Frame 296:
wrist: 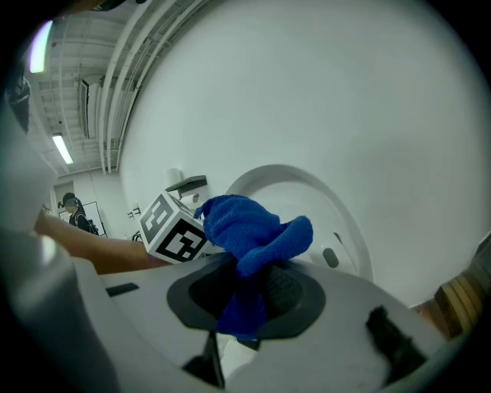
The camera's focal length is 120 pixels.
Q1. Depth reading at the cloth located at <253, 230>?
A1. About 9.7 cm.

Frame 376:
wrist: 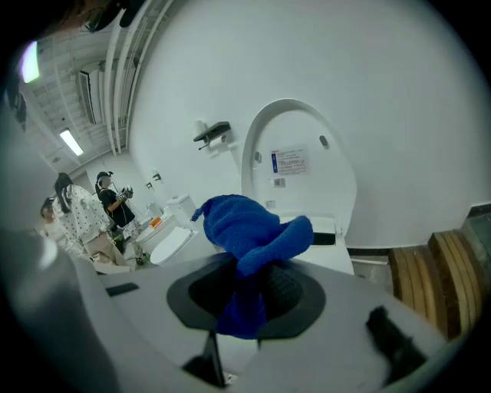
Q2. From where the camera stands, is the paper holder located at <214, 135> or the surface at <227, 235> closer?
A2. The surface at <227, 235>.

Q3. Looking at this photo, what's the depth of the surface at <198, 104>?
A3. About 68.0 cm.

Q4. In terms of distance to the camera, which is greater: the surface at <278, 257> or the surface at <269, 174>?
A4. The surface at <269, 174>.

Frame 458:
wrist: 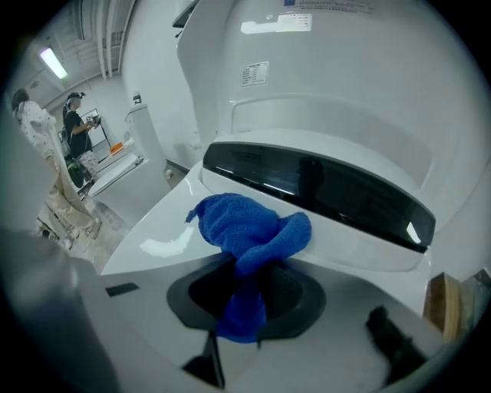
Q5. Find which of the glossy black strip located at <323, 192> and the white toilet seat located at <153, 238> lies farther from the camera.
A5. The white toilet seat.

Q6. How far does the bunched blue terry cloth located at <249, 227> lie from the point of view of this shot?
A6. About 9.8 cm.

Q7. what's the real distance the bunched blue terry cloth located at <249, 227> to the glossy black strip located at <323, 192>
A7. About 6.7 cm.

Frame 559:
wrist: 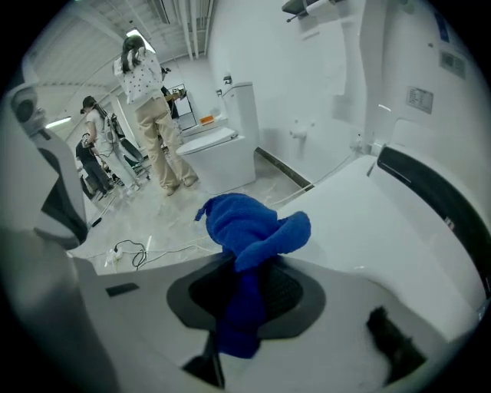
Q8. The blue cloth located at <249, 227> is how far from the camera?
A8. About 9.8 cm.

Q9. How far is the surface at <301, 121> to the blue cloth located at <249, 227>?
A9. About 75.5 cm.

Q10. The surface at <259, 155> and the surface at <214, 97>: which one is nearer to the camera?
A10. The surface at <259, 155>.

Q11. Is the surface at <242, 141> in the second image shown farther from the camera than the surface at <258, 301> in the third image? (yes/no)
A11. Yes.

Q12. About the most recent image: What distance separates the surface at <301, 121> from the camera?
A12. About 58.8 cm.

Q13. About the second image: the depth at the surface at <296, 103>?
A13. About 32.1 cm.

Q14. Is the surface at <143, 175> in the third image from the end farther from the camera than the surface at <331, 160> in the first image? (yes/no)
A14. Yes.

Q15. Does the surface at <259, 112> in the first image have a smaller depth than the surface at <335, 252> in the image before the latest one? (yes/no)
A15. No.

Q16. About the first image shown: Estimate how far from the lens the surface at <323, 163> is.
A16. About 30.5 cm.

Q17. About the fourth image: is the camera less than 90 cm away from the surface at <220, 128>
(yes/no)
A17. No.

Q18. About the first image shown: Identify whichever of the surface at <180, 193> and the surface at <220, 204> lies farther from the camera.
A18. The surface at <180, 193>.

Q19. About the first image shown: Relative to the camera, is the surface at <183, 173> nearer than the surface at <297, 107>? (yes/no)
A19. No.

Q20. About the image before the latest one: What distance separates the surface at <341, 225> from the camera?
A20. About 7.5 cm.

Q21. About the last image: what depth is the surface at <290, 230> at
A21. About 8.5 cm.

